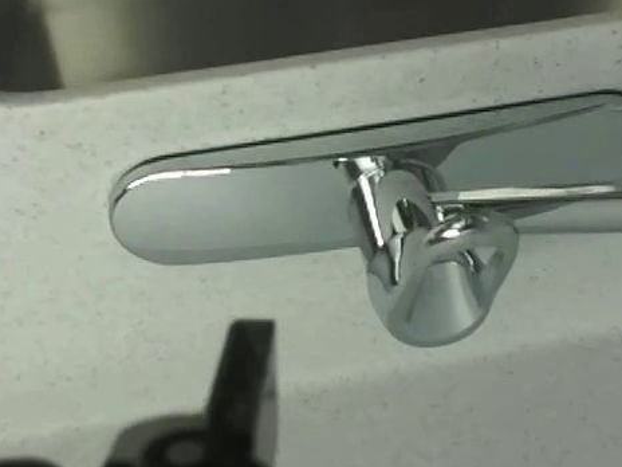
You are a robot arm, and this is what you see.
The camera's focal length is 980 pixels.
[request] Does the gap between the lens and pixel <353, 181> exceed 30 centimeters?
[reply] yes
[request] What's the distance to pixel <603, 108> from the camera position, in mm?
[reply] Somewhere near 445 millimeters.
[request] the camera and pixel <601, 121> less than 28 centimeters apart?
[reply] no
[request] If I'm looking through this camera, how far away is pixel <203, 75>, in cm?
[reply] 41.7 centimeters from the camera.
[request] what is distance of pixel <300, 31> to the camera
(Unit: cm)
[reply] Approximately 48.0 centimeters.
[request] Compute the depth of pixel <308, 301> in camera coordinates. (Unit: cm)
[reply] Somewhere near 50.7 centimeters.
